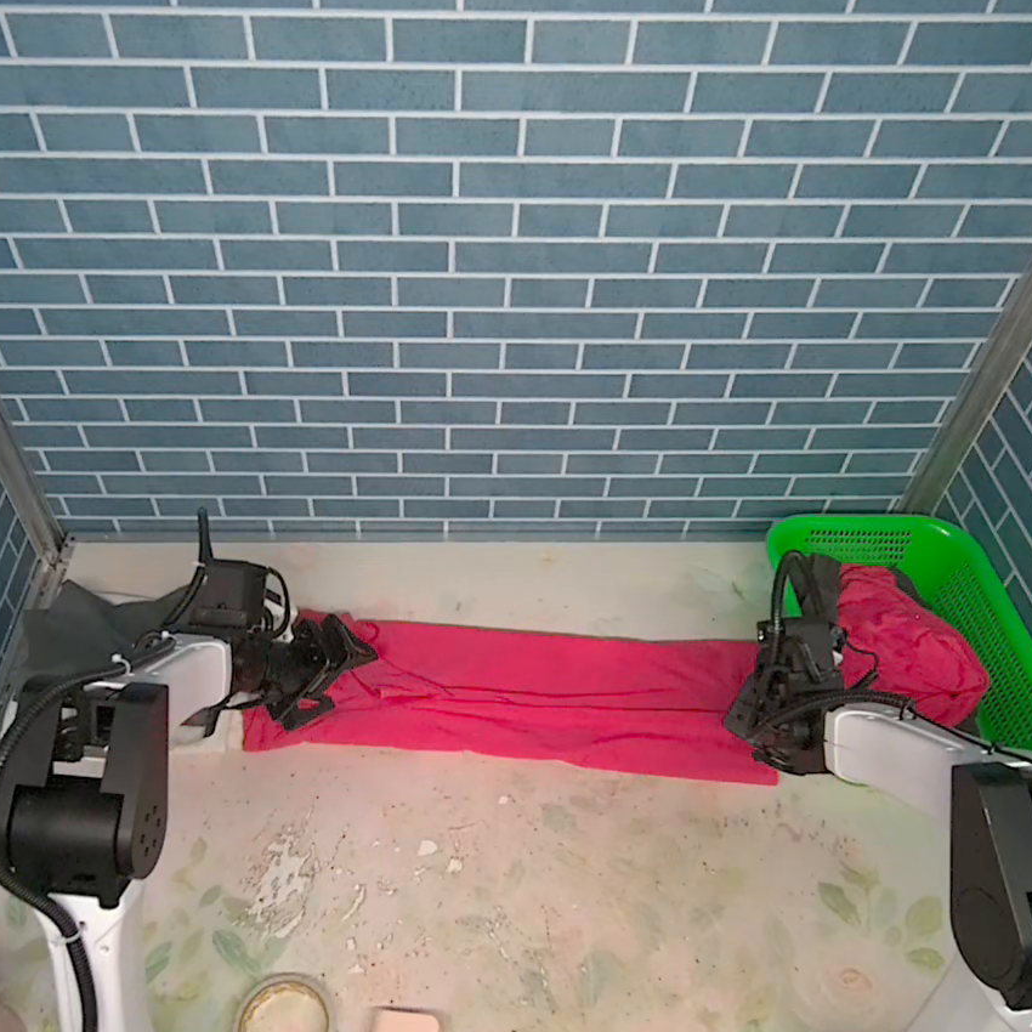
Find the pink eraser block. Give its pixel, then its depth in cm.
(393, 1024), 80.7 cm
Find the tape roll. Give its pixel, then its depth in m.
(284, 1024), 0.835 m
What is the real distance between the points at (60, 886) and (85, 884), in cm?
3.1
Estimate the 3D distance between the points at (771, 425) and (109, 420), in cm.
83.4
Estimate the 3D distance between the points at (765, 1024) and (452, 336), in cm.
78.6
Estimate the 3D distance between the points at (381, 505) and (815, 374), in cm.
57.0
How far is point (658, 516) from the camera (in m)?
1.244
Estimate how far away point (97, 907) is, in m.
0.576
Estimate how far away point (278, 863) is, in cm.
93.4
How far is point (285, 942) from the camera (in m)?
0.883
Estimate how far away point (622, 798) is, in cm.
98.7
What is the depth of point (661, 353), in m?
1.048
